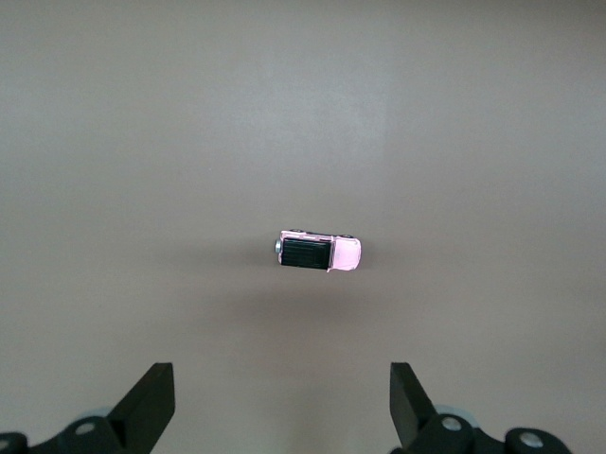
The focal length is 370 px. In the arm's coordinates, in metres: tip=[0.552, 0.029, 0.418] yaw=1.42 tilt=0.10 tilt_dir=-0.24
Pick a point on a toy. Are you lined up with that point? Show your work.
Toy: pixel (319, 253)
Spot straight below the gripper: (301, 220)
Error right in the picture ~ 0.027 m
Error up in the picture ~ -0.042 m
Picture right, in the arm's axes = (cos(yaw), sin(yaw)) = (cos(1.42), sin(1.42)) = (0.150, 0.989)
Picture up, in the arm's axes = (-sin(yaw), cos(yaw)) = (-0.989, 0.150)
Move = error right * picture right + error up * picture up = 0.027 * (0.150, 0.989) + (-0.042) * (-0.989, 0.150) = (0.046, 0.020) m
Goal = tip + move = (0.552, 0.029) + (0.046, 0.020) = (0.598, 0.049) m
Distance to move = sqrt(0.046**2 + 0.020**2) = 0.050 m
Lined up (within 0.02 m)? 0.050 >= 0.02, so no
